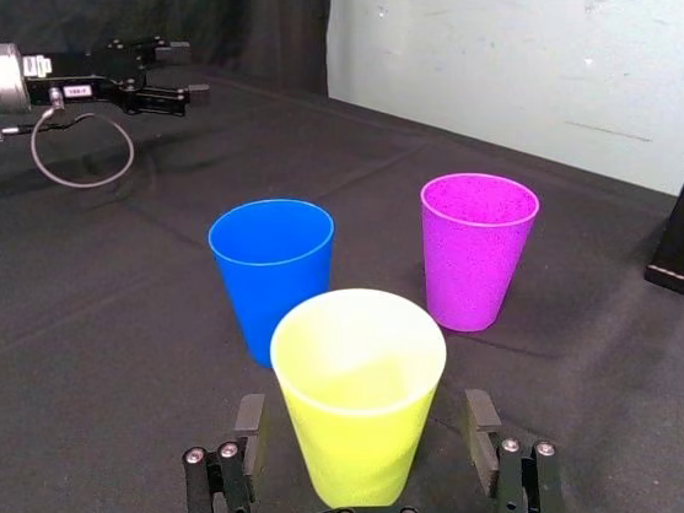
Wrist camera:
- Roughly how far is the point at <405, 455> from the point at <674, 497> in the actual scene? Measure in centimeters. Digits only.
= 12.9
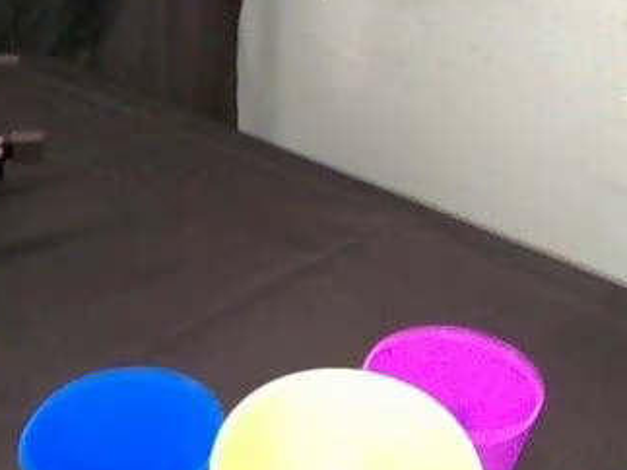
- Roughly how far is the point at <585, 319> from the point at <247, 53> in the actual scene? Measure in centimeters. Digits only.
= 74.1
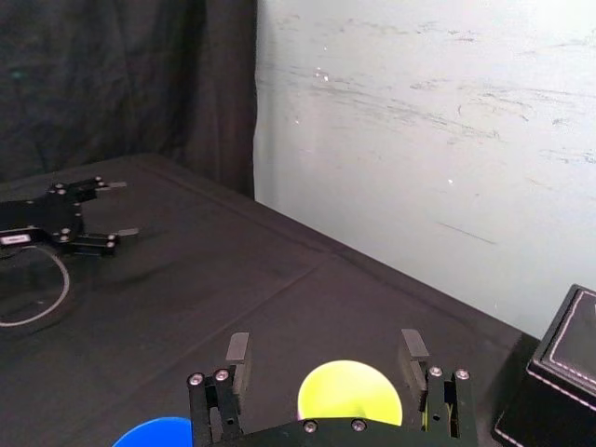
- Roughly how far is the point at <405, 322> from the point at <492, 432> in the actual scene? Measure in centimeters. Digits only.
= 13.6
